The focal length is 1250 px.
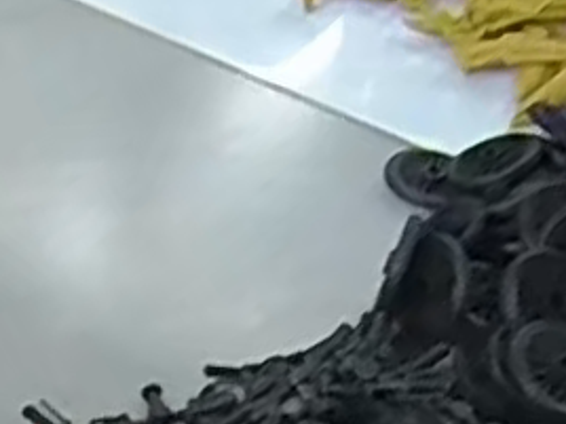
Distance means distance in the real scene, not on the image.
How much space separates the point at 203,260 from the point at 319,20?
19.5 cm

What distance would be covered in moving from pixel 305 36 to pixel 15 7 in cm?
14.4

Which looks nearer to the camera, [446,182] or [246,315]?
[246,315]

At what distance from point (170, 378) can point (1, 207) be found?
0.374 ft

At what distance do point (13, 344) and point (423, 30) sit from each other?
285 millimetres

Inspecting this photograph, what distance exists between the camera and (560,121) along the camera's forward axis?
534 millimetres

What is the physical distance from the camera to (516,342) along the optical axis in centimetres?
42.9

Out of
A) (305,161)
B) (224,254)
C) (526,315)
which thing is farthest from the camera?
(305,161)

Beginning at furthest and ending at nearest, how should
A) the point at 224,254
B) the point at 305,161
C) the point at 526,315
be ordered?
1. the point at 305,161
2. the point at 224,254
3. the point at 526,315

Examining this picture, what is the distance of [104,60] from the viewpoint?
0.575m

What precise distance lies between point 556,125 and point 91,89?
199 millimetres

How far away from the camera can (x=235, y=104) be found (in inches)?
21.98

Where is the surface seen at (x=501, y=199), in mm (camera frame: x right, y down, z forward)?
(82, -5, 484)

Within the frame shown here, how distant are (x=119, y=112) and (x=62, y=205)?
0.217ft

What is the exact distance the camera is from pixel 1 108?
0.538 m

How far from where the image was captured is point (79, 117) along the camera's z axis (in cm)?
53.6

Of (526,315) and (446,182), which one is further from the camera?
(446,182)

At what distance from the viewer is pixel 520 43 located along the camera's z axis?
0.596 meters

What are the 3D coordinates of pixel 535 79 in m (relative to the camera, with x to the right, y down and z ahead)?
(0.116, -0.061, 0.592)

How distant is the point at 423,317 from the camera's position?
1.477ft

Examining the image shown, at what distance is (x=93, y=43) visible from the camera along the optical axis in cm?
58.8

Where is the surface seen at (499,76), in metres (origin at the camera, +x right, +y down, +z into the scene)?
(0.101, -0.064, 0.601)
